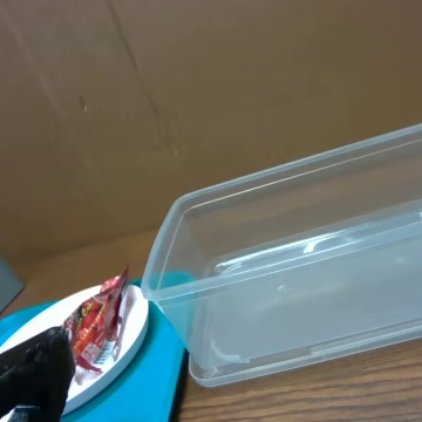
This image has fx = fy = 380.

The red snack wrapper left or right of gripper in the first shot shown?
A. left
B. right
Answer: A
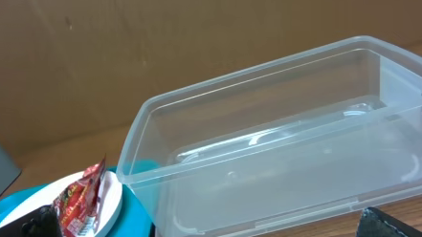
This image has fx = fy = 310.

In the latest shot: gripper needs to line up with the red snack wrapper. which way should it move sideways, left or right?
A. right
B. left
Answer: B
